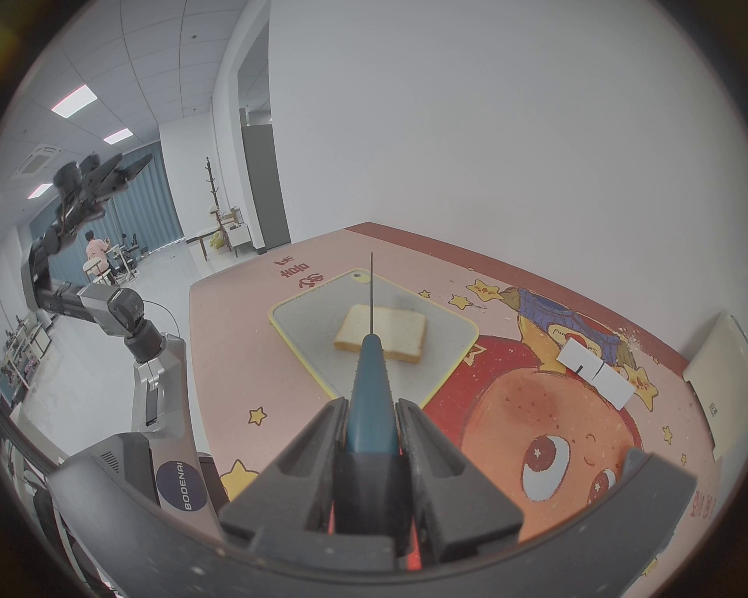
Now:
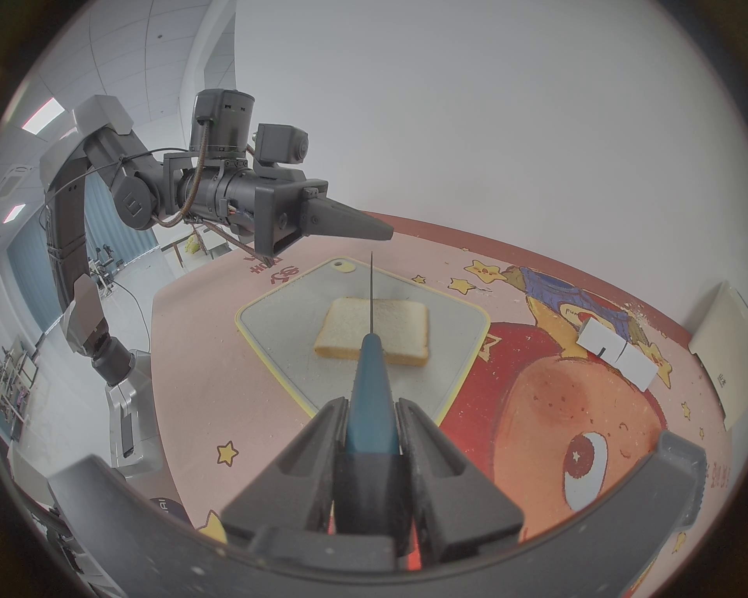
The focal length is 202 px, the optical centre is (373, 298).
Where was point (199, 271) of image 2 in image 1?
[234, 269]
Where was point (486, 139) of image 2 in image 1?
[497, 168]
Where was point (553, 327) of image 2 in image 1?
[537, 344]
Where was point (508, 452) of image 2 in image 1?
[475, 437]
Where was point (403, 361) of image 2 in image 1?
[401, 358]
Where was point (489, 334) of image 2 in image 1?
[476, 344]
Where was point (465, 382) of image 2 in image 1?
[448, 379]
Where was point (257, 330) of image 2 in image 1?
[287, 325]
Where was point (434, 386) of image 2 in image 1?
[422, 379]
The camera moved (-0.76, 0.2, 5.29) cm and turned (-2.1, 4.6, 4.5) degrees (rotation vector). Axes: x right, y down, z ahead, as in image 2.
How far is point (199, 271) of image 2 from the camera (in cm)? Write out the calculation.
Same point in image 1: (234, 269)
Lens distortion: too large to triangulate
Estimated depth ≈ 35.4 cm
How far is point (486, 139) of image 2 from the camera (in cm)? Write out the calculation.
Same point in image 1: (497, 168)
Lens distortion: too large to triangulate
Estimated depth ≈ 29.8 cm
